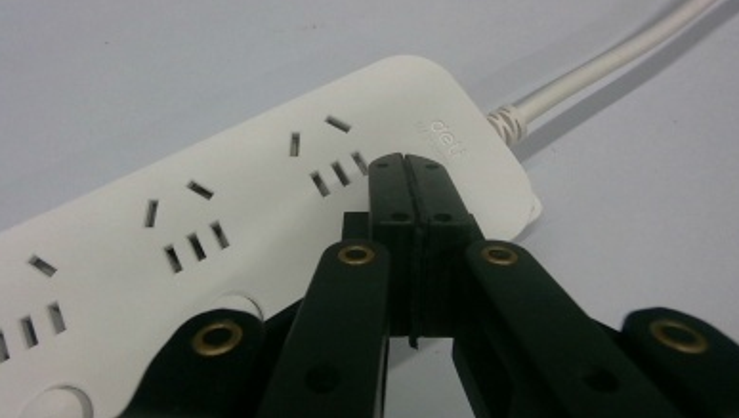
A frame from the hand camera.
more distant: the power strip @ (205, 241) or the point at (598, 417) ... the power strip @ (205, 241)
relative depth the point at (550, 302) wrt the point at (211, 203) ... -0.05 m
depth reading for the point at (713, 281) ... 0.14 m
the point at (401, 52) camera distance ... 0.18 m
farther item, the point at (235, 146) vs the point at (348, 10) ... the point at (348, 10)
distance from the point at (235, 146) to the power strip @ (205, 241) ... 0.03 m
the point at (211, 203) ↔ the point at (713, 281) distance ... 0.17 m
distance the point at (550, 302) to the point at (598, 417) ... 0.02 m
